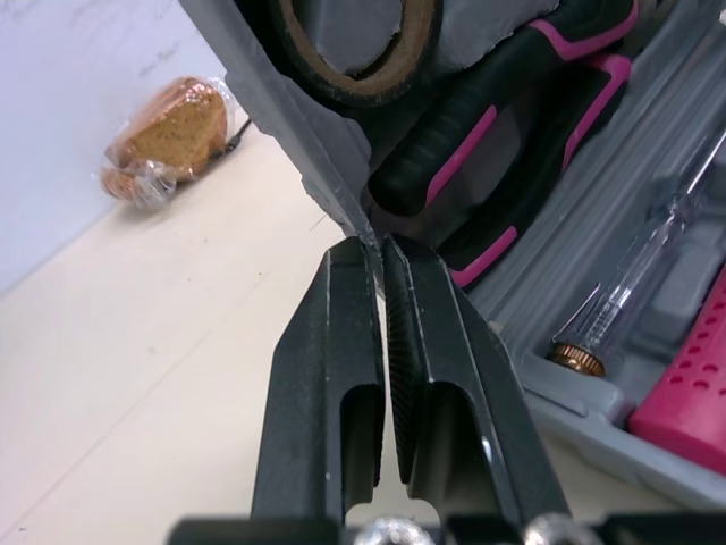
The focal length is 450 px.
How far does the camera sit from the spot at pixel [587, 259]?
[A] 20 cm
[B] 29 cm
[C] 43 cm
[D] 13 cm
[D]
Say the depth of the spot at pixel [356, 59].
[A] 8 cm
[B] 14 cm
[A]
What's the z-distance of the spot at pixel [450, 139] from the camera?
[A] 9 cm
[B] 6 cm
[A]
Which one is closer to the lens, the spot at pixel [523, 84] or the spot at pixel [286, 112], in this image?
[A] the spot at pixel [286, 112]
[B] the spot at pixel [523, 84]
[A]
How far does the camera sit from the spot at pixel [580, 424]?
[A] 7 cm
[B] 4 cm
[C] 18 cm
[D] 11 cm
[D]
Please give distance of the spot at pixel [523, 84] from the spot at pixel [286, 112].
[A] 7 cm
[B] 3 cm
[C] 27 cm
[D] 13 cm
[A]
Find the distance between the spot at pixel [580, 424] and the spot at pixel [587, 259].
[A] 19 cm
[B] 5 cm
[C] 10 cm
[B]
